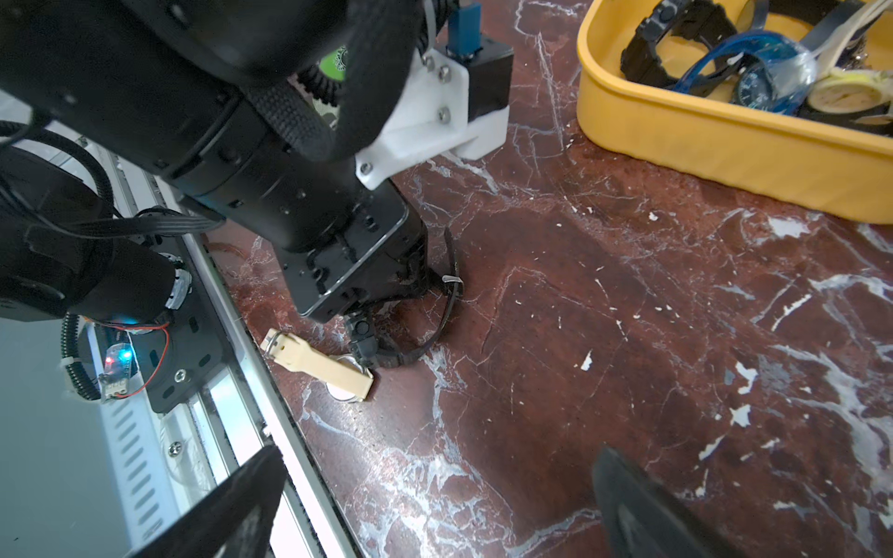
Input: When the gripper slides sideways to push the black watch seen at <696, 20>, which side of the gripper trails, right or left, from the camera's view?
Output: left
Input: To bring the black watch seen at <696, 20> and the gripper together by moving only the gripper, which way should it go in the camera view: right or left?
Output: right
